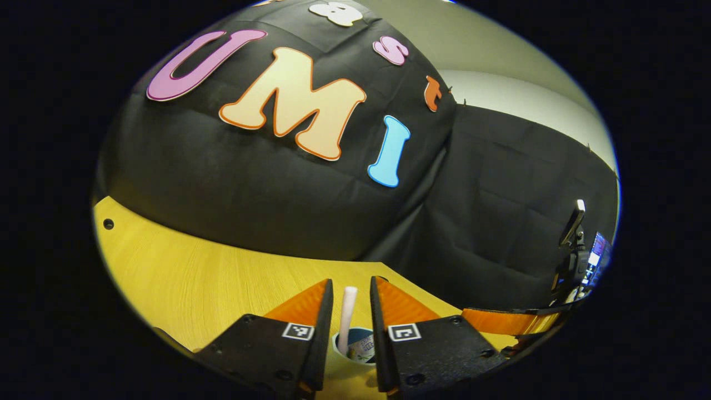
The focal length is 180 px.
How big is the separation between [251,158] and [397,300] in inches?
17.35

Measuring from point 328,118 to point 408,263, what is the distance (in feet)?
3.039

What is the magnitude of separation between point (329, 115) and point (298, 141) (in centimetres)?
12.9

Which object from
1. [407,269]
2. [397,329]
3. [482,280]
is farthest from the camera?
[407,269]

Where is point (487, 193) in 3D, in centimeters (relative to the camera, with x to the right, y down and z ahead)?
(67.0, -6.5, 73.1)

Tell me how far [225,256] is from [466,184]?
1.076 m

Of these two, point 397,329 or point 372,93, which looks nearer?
point 397,329

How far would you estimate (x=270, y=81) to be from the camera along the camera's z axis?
1.003 ft

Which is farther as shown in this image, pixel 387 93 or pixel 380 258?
pixel 380 258

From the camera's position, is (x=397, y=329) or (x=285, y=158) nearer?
(x=397, y=329)

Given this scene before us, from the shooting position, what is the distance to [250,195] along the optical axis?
0.404 metres

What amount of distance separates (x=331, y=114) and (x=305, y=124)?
3.51 inches

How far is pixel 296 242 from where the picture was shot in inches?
21.34

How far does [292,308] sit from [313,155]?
0.451 m

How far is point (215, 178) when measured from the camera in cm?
32.8

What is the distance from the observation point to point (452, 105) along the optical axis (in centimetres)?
87.3

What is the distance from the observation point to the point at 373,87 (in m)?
0.498

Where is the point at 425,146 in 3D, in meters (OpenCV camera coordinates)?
(0.340, -0.320, 0.787)

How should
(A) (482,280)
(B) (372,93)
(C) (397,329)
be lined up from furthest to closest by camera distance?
(A) (482,280), (B) (372,93), (C) (397,329)

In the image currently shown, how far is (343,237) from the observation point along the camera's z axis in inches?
25.86

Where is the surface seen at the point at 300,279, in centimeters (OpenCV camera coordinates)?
(-15.7, 24.2, 44.4)

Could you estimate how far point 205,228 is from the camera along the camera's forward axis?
0.346 metres

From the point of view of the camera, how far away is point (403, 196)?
0.801m
